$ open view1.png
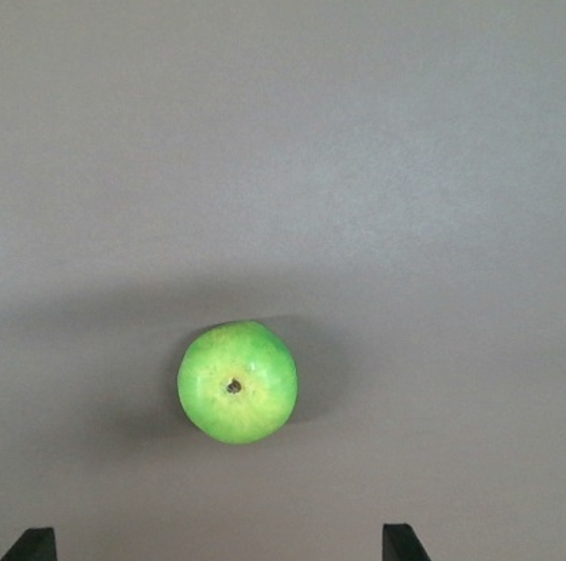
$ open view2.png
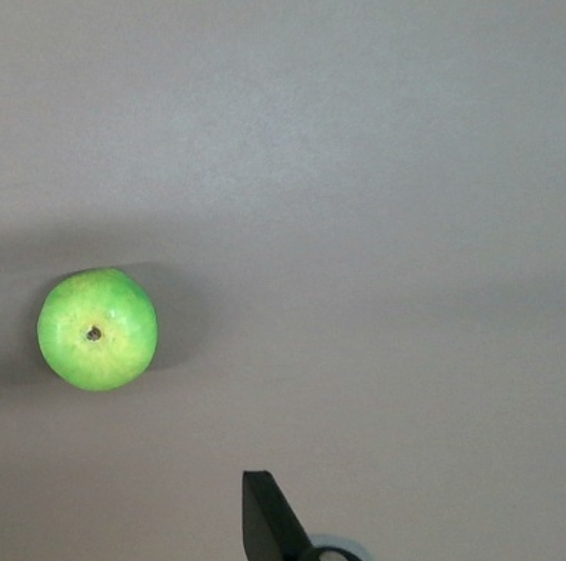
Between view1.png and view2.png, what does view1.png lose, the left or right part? right
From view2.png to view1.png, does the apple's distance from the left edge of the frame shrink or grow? grow
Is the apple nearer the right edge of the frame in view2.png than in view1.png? no
